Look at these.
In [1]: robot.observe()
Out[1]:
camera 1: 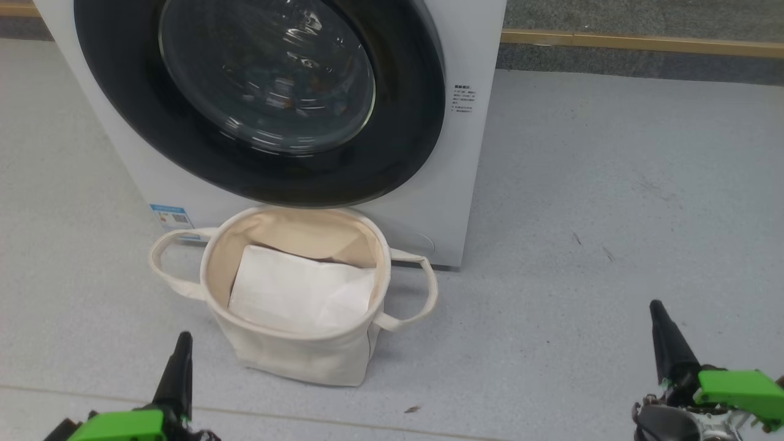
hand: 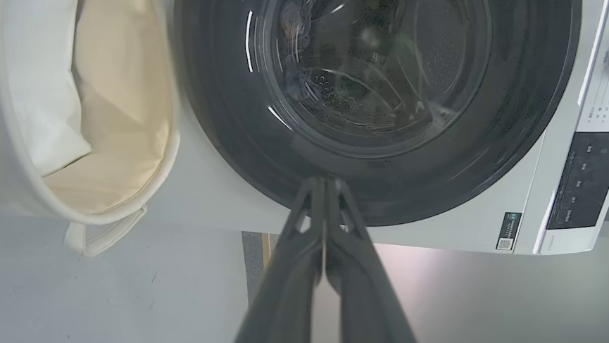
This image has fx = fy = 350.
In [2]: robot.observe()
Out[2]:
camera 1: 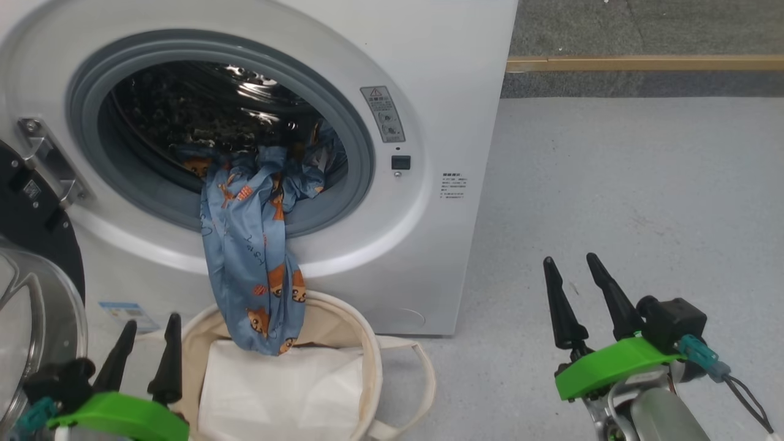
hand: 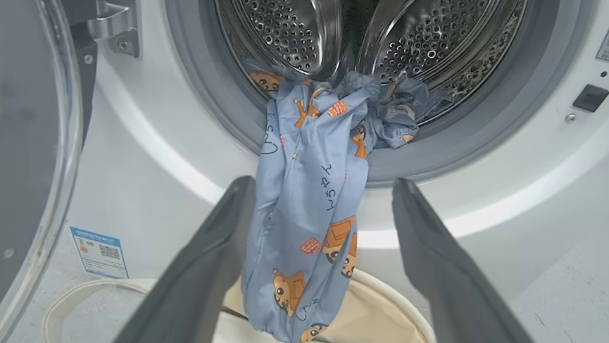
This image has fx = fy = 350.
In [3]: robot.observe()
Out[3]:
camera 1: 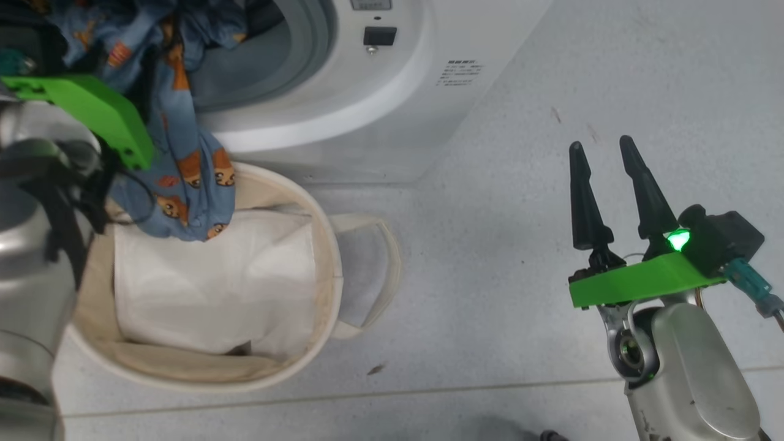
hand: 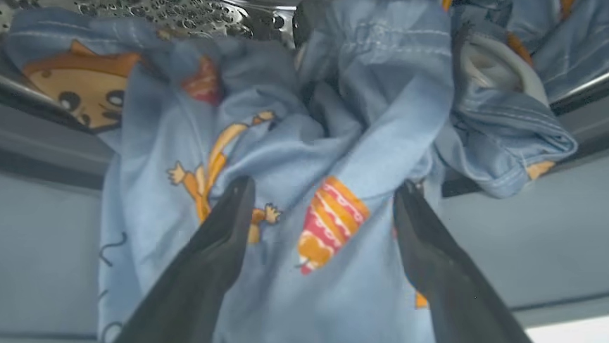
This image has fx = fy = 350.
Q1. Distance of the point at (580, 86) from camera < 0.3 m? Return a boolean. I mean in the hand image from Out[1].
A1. False

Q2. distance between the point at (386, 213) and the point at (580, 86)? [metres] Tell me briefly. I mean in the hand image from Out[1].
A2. 0.301 m

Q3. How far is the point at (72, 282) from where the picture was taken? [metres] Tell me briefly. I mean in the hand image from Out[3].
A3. Looks like 0.136 m.

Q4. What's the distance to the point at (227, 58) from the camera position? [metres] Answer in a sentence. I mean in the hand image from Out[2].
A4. I'd estimate 0.354 m.

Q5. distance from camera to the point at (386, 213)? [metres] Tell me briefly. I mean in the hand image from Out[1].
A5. Approximately 0.464 m.

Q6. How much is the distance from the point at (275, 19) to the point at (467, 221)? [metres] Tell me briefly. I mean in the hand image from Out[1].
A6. Somewhere around 0.410 m.

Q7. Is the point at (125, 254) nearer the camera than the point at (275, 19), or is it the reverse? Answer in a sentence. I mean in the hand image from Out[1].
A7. The point at (275, 19) is closer.

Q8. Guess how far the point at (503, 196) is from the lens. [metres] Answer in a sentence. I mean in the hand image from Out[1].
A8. It's about 0.487 m away.

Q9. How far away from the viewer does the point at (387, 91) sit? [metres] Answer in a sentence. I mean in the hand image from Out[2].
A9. The point at (387, 91) sits about 0.459 m away.

